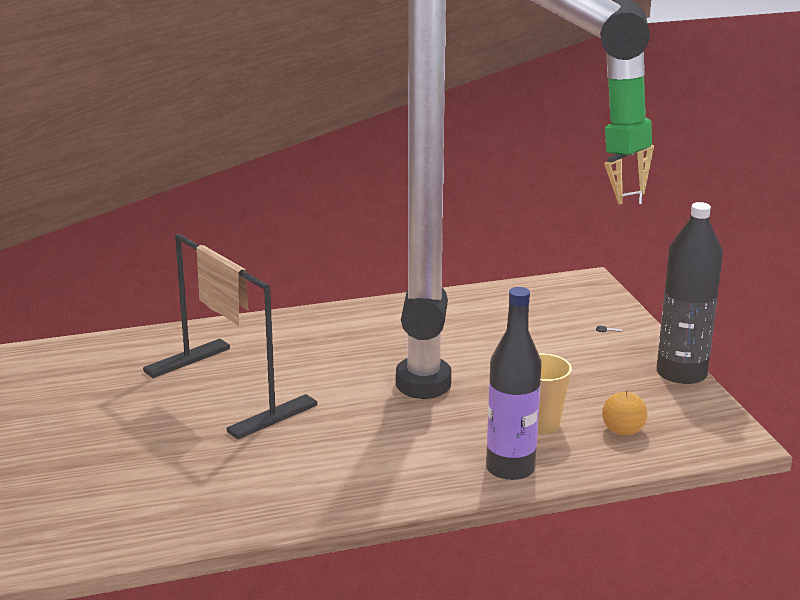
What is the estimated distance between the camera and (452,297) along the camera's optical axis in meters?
2.584

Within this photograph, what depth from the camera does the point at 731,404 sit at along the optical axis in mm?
2240

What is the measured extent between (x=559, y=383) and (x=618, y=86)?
0.466 meters

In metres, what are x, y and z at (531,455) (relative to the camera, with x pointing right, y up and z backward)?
(0.199, -0.235, -2.037)

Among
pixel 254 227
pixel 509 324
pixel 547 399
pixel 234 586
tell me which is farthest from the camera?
pixel 254 227

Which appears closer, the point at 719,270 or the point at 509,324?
the point at 509,324

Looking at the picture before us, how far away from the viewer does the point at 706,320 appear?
7.380 feet

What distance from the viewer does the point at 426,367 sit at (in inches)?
88.22

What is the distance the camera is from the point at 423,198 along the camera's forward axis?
2103 millimetres

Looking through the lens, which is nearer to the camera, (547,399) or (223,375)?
(547,399)

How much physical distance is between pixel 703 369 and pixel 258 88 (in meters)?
3.168

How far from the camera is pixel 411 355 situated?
7.356 ft

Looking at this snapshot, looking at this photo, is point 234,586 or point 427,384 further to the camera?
point 234,586

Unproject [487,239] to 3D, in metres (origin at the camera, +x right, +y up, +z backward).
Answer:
(0.298, 0.206, -4.578)

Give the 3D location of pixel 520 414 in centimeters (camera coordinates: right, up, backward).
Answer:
(17.8, -16.9, -198.9)

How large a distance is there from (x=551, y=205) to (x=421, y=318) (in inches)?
107.57

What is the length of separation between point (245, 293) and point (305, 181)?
9.571 ft

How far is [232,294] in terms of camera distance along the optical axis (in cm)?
215.1

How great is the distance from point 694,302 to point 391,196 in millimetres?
2759

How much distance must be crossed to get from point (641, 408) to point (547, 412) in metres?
0.148

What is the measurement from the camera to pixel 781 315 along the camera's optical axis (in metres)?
4.094

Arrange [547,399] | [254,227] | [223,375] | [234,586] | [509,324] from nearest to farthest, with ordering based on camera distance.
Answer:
[509,324] → [547,399] → [223,375] → [234,586] → [254,227]

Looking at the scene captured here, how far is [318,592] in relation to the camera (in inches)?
115.15
